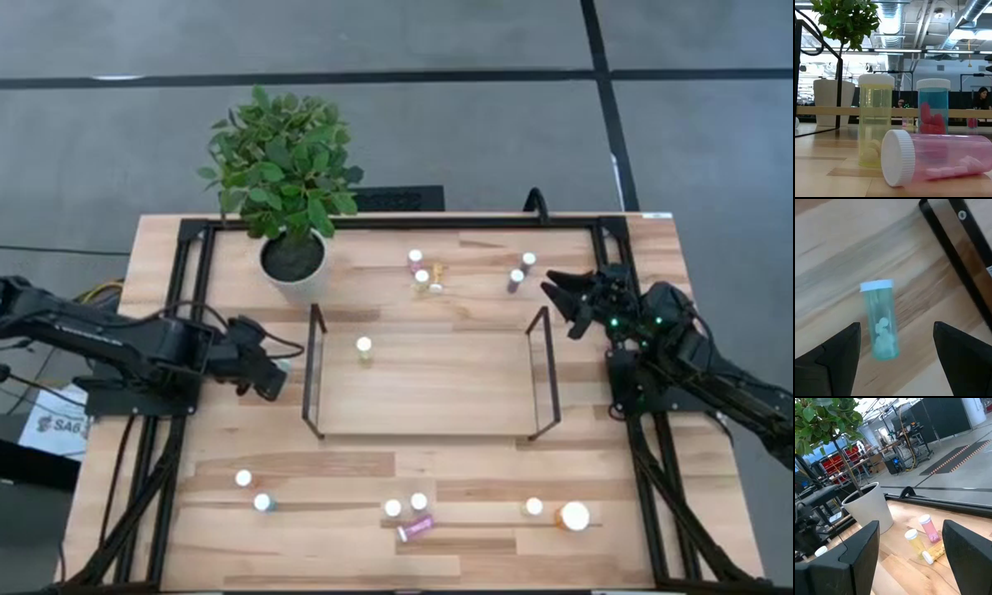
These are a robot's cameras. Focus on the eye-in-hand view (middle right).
how far is the teal bottle at pixel <882, 322> off the gripper centerline, left or right in centimetres?

0.9 cm left

remaining gripper advance to the teal bottle at pixel <882, 322>?
(a) 3.7 cm
(b) 10.3 cm
(c) 6.2 cm
(d) 17.3 cm

(a)

